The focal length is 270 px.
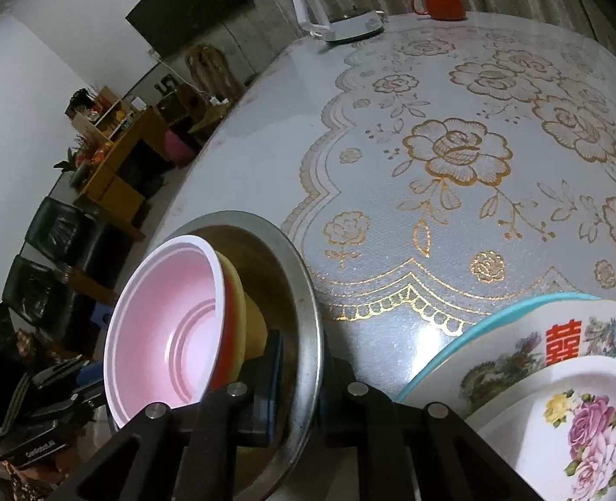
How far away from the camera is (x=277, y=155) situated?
0.268 meters

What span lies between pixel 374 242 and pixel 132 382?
0.601 ft

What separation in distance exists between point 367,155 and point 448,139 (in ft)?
0.242

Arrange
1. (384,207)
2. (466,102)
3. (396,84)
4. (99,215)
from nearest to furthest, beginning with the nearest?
(384,207), (466,102), (396,84), (99,215)

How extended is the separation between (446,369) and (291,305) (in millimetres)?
67

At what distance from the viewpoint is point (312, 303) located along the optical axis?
10.0 centimetres

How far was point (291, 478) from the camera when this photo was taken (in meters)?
0.108

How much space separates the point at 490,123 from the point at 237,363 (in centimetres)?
26.2

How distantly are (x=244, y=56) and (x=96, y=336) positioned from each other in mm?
2743

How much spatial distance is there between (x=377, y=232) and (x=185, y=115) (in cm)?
259.0

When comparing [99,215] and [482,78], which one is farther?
[99,215]

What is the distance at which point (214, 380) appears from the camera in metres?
0.091

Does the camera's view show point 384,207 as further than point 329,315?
Yes

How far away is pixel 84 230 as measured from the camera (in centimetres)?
187.7

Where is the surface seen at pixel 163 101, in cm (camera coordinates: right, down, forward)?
(-137.6, -148.8, 200.0)

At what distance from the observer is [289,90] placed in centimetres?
36.1

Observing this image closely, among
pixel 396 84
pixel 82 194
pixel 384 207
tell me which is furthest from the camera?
pixel 82 194

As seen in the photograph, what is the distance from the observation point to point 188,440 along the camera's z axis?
0.058 metres

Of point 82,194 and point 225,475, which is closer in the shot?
point 225,475

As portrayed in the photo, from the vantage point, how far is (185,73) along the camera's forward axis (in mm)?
1807

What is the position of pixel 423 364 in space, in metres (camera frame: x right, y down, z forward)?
(0.060, 0.058, 0.118)

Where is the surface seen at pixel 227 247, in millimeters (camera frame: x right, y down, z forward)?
(-46, -2, 146)

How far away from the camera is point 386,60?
30.4 centimetres
